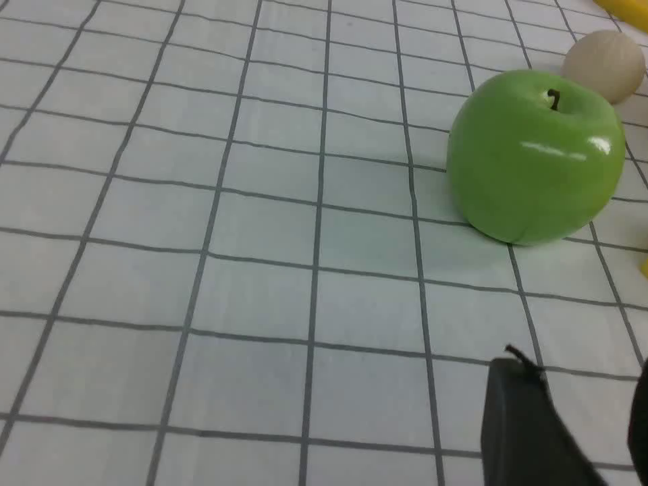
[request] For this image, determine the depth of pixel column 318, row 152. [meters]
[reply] 0.316 m.
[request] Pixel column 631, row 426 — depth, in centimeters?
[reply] 11.1 cm.
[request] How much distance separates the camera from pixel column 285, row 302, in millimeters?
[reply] 248 mm.
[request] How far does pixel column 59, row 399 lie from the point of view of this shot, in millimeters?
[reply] 207 mm.
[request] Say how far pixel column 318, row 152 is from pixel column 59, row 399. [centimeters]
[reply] 17.0 cm.
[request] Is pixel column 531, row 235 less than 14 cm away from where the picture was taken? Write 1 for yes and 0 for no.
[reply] 0
